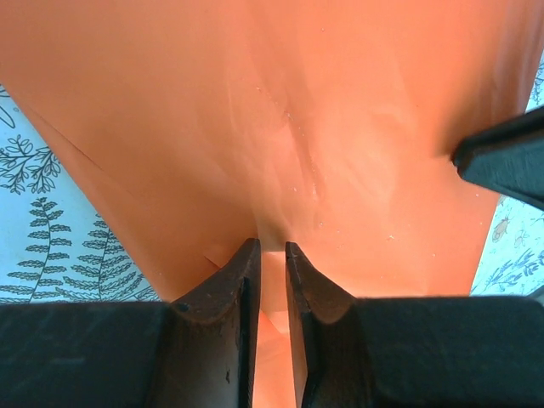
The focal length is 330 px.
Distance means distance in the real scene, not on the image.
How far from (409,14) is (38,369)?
0.503 feet

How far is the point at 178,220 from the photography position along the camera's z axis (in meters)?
0.127

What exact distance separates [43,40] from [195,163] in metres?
0.056

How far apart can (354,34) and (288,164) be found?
55mm

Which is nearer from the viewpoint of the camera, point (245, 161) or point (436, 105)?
point (245, 161)

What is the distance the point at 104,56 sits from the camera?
9.8 cm

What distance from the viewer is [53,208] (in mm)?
109

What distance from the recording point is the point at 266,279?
15.6 centimetres

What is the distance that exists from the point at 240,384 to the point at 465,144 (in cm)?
13.9

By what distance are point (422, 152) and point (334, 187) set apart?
0.049 m

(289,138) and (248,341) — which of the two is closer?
(248,341)

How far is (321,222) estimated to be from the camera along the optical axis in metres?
0.157

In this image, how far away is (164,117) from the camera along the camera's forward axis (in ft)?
0.363

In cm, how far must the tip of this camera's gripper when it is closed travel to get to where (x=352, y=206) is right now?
4.4

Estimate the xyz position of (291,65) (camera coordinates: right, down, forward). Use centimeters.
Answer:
(0.8, -5.1, 12.1)

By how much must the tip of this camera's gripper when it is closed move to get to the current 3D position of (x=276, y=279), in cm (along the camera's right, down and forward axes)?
(0.2, 1.7, 0.9)

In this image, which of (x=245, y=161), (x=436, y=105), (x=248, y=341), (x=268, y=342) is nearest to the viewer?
(x=248, y=341)

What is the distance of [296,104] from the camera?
0.127 m

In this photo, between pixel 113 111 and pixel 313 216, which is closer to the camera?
pixel 113 111

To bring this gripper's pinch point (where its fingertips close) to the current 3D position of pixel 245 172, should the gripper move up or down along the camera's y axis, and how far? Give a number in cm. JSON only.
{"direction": "up", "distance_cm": 3.1}

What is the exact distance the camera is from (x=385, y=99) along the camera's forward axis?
14.1 cm

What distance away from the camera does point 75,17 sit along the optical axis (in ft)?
0.303

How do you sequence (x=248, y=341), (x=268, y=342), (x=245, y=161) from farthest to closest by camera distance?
(x=268, y=342), (x=245, y=161), (x=248, y=341)

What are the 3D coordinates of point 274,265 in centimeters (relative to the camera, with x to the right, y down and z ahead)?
(0.2, 2.8, 15.5)

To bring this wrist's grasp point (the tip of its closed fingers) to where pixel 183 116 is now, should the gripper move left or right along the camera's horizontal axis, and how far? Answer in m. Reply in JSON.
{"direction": "left", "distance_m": 0.030}

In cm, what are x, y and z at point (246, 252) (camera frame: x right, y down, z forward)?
(-0.8, 1.8, 12.4)

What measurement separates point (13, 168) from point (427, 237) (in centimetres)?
18.7
